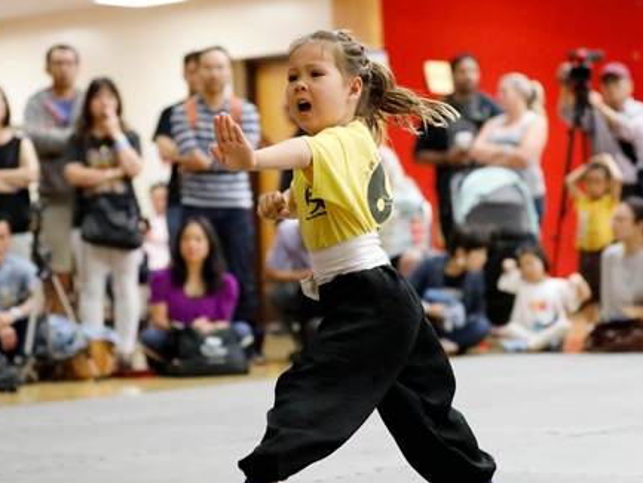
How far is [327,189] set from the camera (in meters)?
4.79

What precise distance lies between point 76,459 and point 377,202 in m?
2.39

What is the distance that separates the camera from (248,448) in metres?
7.42

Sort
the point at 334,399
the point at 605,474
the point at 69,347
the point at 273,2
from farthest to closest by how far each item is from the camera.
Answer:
the point at 273,2 > the point at 69,347 > the point at 605,474 > the point at 334,399

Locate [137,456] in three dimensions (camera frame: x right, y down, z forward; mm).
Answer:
(-563, 659, 7134)

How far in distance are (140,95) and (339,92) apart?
18.0 m

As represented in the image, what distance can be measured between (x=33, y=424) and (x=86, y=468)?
2047 mm

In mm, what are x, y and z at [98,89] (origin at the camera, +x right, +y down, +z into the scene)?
(-1176, -800, 12314)

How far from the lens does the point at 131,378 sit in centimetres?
1222

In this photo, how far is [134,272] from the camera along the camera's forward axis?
1263 cm

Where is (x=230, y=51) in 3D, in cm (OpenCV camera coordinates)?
(-82, -173, 2123)

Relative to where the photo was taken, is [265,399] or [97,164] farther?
[97,164]

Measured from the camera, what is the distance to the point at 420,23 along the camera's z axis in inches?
704

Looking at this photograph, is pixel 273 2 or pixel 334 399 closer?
pixel 334 399

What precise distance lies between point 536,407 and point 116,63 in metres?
14.9

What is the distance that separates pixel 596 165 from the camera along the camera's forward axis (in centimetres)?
1486

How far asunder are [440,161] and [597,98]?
3.54 feet

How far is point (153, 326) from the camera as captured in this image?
12.6 metres

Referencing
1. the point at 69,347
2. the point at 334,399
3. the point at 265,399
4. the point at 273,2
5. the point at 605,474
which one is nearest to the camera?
the point at 334,399

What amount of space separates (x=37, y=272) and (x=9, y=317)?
0.27 m

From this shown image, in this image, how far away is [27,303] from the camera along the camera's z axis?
39.2ft

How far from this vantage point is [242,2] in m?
21.2

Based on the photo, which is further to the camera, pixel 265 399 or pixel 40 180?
pixel 40 180
